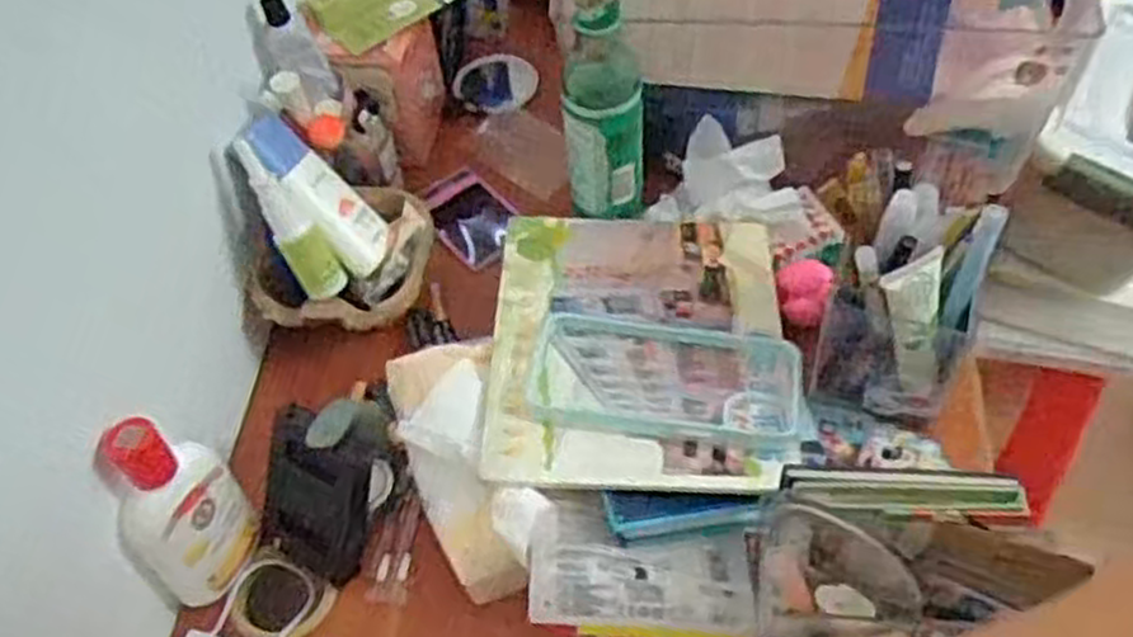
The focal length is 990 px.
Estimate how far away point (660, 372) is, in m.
0.56
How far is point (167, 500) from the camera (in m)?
0.48
